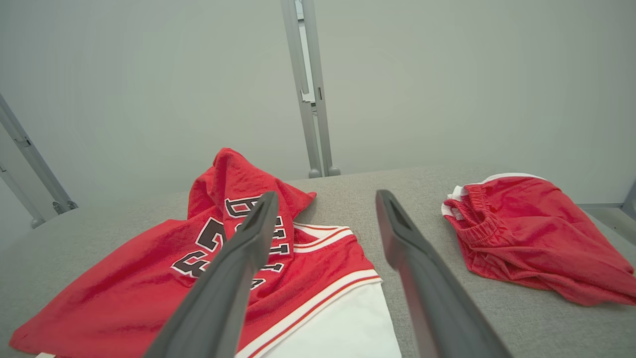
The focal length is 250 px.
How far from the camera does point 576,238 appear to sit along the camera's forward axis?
243 millimetres

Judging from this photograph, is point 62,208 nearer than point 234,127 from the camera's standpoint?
No

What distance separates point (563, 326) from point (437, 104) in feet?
2.019

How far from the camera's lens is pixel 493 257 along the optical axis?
24.3 centimetres

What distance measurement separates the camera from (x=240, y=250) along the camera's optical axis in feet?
0.250

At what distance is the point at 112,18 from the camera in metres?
0.651

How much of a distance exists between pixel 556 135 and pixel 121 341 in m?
1.023

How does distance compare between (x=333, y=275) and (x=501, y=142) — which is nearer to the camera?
(x=333, y=275)

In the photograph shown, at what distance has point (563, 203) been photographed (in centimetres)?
29.4

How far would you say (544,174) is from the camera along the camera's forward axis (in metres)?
0.727

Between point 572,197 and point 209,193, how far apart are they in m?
1.047

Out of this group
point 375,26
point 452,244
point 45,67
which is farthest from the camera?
point 45,67

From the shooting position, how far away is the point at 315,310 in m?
0.242

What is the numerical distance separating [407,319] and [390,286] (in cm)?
3.7

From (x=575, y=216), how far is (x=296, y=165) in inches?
26.76

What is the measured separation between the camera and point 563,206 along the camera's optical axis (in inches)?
11.46

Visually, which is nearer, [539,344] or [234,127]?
[539,344]

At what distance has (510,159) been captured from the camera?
0.729m

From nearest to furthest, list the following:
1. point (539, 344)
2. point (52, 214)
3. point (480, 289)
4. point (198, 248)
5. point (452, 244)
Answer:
1. point (539, 344)
2. point (480, 289)
3. point (452, 244)
4. point (198, 248)
5. point (52, 214)

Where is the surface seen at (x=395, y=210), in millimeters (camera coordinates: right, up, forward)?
(30, -12, 92)

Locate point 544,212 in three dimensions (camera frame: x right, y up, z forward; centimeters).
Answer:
(28.3, -4.3, 29.4)

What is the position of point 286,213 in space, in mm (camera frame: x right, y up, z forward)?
(-38, -46, 313)

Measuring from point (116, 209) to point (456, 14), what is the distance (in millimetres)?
918
